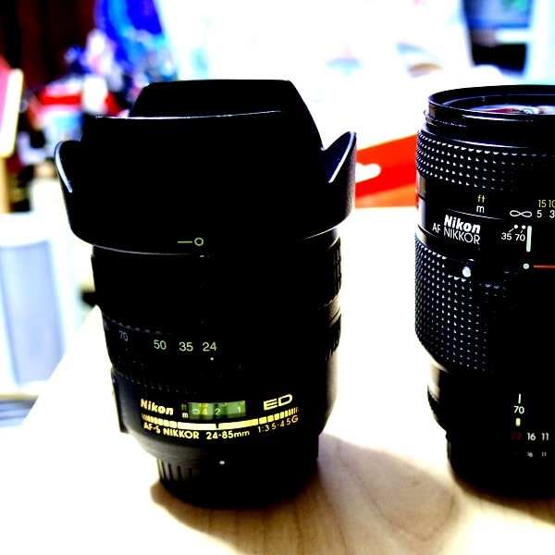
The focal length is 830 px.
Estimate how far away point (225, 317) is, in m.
0.218
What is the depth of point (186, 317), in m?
0.218
